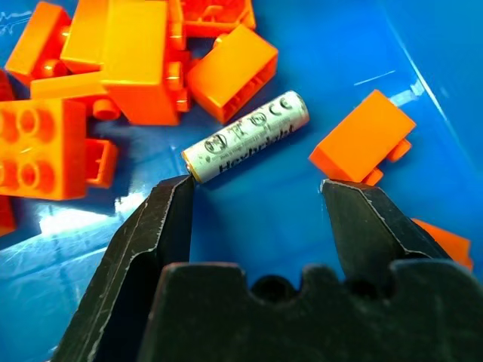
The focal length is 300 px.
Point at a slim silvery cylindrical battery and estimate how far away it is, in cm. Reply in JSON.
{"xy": [247, 136], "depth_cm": 10.0}
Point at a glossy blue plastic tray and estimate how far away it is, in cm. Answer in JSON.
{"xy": [423, 46], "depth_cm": 11.7}
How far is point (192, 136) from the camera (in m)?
0.112
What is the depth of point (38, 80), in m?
0.101
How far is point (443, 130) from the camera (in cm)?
11.4
